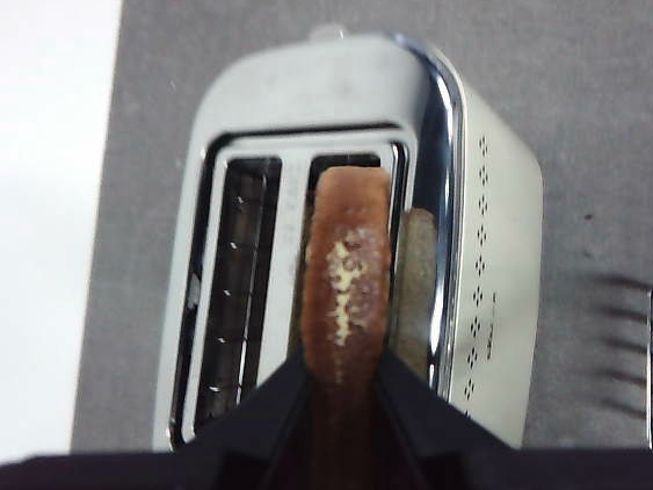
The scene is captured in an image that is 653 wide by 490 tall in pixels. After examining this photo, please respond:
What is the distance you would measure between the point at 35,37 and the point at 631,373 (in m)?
0.617

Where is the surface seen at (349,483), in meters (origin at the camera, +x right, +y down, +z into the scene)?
(0.005, 0.047, 0.105)

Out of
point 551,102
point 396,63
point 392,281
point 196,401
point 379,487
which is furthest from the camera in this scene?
point 551,102

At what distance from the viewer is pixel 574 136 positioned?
0.353 metres

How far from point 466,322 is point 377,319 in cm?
13.1

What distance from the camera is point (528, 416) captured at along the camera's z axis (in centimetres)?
35.5

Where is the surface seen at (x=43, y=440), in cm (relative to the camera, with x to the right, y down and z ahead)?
(-32.1, 22.2, 61.2)

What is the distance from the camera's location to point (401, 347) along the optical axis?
20.3 cm

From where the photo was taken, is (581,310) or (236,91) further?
(581,310)

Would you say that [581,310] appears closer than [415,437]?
No

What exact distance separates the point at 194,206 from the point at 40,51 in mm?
398

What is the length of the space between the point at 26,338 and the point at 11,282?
0.212ft

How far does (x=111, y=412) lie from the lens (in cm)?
61.1

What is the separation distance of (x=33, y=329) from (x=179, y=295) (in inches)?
15.25

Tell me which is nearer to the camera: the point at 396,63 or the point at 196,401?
the point at 396,63

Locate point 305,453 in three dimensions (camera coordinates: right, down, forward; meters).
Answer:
(-0.004, 0.041, 0.105)

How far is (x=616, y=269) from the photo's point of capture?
13.05 inches

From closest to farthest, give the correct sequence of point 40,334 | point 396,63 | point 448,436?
point 448,436 → point 396,63 → point 40,334

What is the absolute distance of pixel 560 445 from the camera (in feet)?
1.121

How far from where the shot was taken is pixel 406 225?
209mm

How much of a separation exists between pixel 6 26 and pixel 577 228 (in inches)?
21.91

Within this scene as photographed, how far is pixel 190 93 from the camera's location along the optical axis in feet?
1.884

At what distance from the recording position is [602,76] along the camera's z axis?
0.346 m
